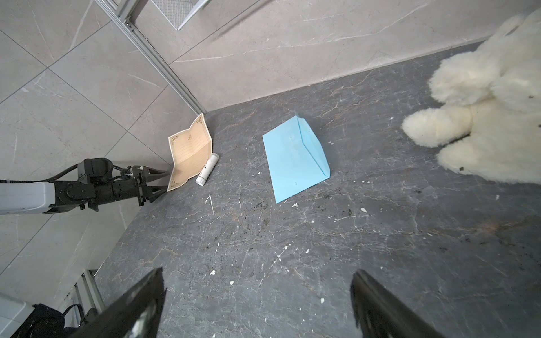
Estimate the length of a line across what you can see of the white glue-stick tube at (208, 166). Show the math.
Actual span ≈ 10.1 cm
Endpoints: (198, 184), (216, 153)
Span in the image = √((216 - 198)² + (184 - 153)²) = 36 px
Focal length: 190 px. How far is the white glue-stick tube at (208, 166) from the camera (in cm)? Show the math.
Depth = focal length × actual span / span in the image = 190 × 10.1 / 36 = 53.3 cm
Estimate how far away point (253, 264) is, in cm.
32.7
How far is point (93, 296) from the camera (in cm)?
53.3
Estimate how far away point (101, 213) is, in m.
0.68
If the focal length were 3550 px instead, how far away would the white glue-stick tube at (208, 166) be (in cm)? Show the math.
Depth = focal length × actual span / span in the image = 3550 × 10.1 / 36 = 996.0 cm
